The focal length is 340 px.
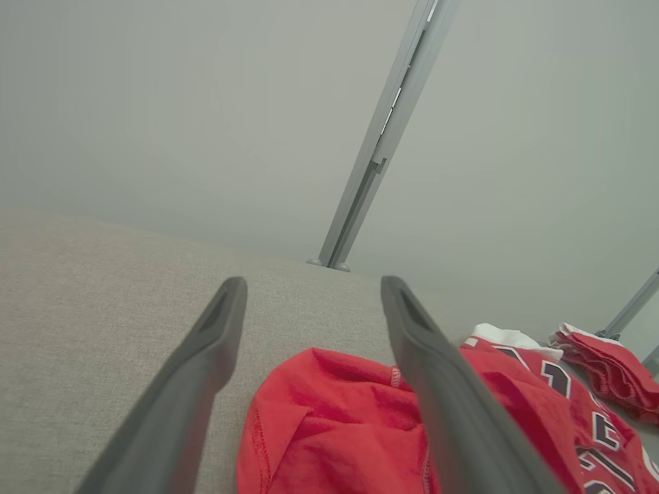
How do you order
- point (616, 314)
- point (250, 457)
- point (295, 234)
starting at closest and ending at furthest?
point (250, 457)
point (295, 234)
point (616, 314)

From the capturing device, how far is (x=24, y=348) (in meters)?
0.202

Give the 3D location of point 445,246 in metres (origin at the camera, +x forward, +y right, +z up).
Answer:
(0.847, 0.287, 0.000)

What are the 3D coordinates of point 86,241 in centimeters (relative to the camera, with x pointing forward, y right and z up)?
(33.9, -25.2, 0.6)

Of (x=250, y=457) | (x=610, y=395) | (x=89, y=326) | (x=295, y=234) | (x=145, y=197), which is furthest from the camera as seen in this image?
(x=295, y=234)

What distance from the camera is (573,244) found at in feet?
2.990

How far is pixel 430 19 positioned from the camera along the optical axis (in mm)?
630

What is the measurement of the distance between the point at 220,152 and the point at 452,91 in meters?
0.473

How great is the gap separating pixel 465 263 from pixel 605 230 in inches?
15.84

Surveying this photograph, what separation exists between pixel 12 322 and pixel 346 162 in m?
0.587

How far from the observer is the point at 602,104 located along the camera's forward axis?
75.1 centimetres

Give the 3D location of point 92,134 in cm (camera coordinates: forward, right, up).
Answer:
(57.7, -41.5, 19.8)

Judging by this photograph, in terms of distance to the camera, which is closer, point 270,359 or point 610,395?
point 270,359

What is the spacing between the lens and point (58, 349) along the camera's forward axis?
21.0cm

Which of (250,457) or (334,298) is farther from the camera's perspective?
(334,298)

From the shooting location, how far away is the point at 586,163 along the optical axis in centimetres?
80.9

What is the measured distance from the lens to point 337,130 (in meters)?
0.664

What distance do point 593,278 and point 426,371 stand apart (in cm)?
117.8

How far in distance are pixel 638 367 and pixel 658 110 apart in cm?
71.4

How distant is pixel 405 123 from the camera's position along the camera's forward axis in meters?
0.697

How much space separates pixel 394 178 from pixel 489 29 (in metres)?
0.323

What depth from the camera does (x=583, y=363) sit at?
1.402 ft
